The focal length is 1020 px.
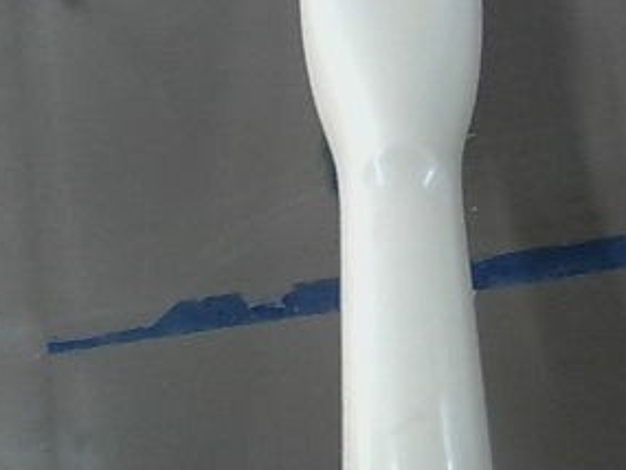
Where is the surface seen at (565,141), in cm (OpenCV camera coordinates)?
(7.9, -2.9, 31.9)

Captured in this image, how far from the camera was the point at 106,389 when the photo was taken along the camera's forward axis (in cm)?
30.6

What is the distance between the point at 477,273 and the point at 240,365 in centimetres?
7.8

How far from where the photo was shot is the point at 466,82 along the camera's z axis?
20.1 centimetres

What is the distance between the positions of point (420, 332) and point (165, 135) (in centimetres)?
17.0

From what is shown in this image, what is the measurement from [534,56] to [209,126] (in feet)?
0.345

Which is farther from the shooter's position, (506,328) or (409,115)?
(506,328)

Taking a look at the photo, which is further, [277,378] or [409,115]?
[277,378]

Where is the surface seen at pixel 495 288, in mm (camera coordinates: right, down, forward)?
(56, 17, 310)

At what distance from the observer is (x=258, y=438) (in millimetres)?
303

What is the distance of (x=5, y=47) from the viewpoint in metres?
0.327

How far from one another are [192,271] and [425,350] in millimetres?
155

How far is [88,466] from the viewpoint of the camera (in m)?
0.302

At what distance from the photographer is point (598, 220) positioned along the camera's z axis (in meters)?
0.314

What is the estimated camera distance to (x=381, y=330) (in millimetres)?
172

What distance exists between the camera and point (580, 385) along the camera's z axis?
0.999 feet

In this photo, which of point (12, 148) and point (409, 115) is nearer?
point (409, 115)

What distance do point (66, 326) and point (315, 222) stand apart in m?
0.082

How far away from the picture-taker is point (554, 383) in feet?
1.000

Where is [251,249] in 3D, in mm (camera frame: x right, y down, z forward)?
(-19, 4, 314)

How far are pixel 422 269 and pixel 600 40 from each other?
7.03 inches
